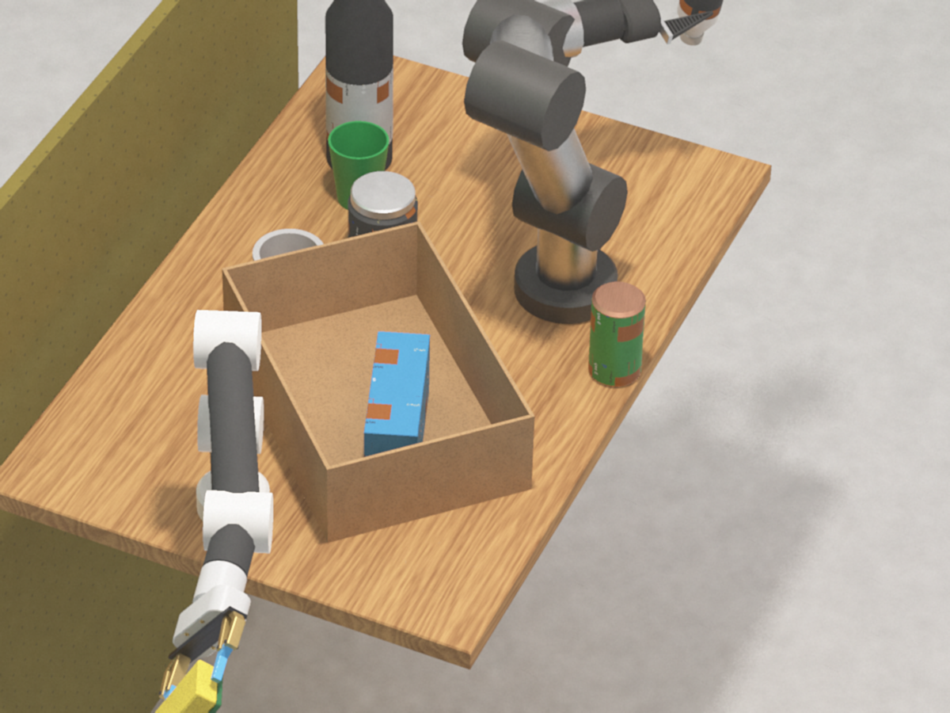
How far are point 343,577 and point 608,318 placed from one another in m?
0.47

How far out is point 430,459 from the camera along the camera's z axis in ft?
14.11

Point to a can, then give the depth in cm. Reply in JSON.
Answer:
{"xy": [617, 333], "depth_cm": 447.3}

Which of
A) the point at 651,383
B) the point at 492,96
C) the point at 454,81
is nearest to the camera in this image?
the point at 492,96

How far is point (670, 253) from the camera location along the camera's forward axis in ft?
15.51

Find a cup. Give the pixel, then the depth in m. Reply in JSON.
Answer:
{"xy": [356, 154], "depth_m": 4.786}

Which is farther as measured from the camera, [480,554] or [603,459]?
[603,459]

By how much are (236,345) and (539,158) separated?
48.0 centimetres

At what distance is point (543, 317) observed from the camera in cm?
461.9

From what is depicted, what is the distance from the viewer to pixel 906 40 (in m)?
6.57

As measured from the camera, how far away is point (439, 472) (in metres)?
4.32

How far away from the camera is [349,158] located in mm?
4703

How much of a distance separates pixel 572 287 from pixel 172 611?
995mm

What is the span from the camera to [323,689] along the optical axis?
5.38 metres

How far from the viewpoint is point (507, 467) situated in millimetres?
4359

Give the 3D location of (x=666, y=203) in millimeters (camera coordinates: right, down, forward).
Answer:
(250, -200, 4802)

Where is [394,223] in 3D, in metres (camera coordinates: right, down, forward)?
(-0.101, -0.168, 4.623)

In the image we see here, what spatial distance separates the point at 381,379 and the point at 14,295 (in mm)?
466

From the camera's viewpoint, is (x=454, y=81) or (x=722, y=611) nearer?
(x=454, y=81)
